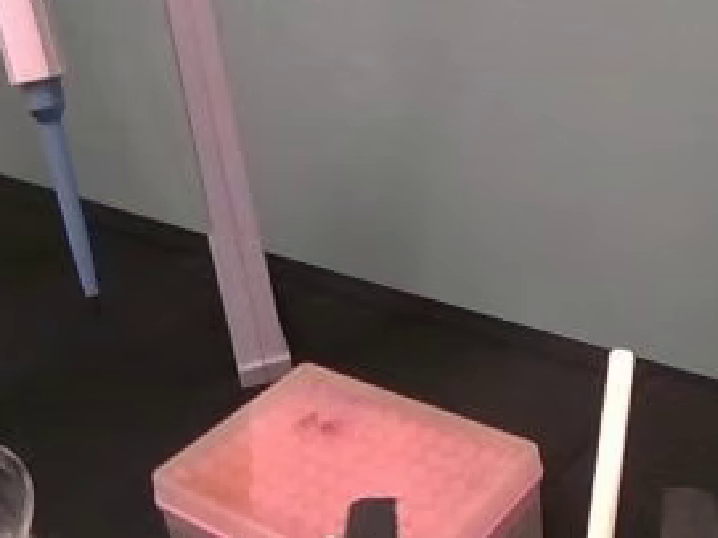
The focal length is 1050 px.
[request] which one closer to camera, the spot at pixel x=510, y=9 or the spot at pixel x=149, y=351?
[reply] the spot at pixel x=149, y=351
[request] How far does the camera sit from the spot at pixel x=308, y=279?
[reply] roughly 24.6 in
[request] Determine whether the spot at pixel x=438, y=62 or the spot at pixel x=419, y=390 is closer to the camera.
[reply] the spot at pixel x=419, y=390
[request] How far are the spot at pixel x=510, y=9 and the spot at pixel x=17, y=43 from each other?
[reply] roughly 17.3 in
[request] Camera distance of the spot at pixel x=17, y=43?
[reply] roughly 17.9 in
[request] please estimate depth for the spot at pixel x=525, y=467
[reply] roughly 14.5 in
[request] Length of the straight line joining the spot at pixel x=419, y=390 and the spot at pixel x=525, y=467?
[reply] roughly 5.6 in
